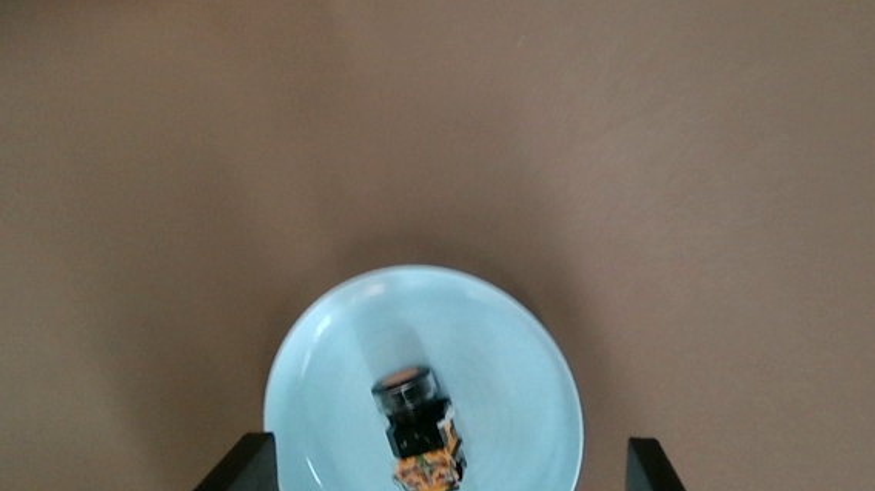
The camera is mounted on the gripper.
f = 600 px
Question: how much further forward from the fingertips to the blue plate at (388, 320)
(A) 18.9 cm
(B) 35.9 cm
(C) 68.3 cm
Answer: A

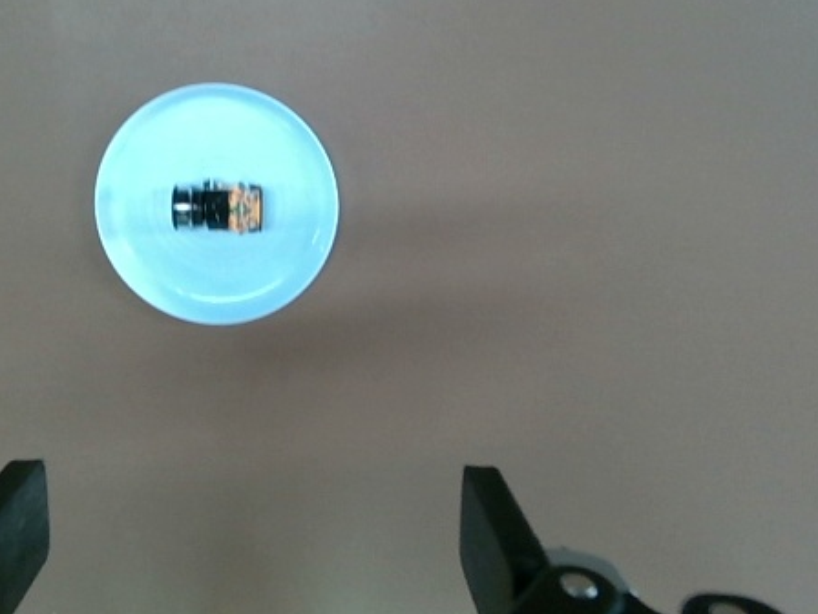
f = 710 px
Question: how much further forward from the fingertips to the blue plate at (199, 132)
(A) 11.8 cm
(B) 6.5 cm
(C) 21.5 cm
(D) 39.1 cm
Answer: D

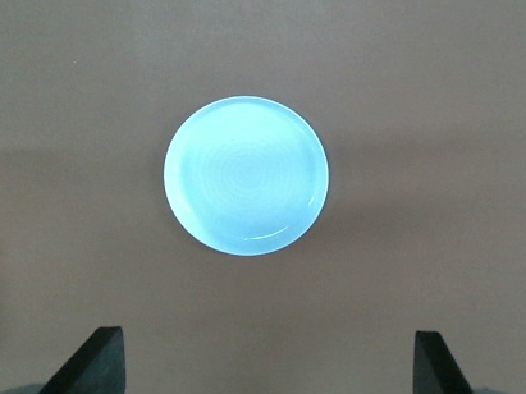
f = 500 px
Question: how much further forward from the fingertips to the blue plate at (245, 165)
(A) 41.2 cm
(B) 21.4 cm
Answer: A

